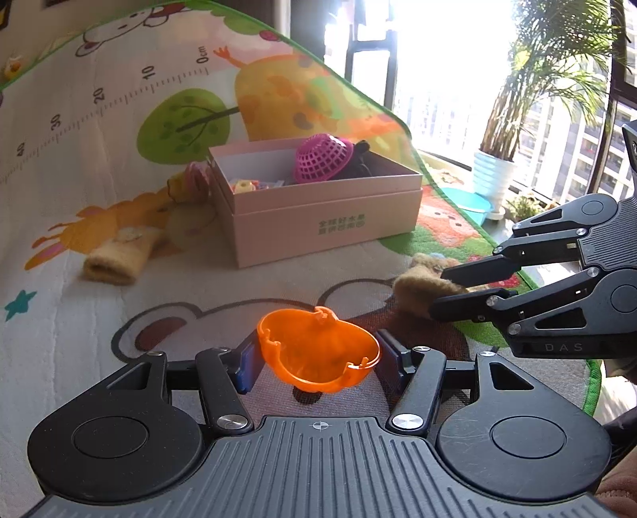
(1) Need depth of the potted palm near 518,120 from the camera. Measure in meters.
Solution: Depth: 1.320 m.
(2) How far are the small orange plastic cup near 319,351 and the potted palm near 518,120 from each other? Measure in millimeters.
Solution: Looks like 1887 mm.
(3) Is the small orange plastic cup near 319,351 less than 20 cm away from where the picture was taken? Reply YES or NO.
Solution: YES
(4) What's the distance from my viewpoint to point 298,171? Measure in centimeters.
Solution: About 34.5 cm.
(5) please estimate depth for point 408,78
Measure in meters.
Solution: The depth is 2.301 m.
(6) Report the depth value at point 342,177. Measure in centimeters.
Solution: Maybe 33.5 cm.
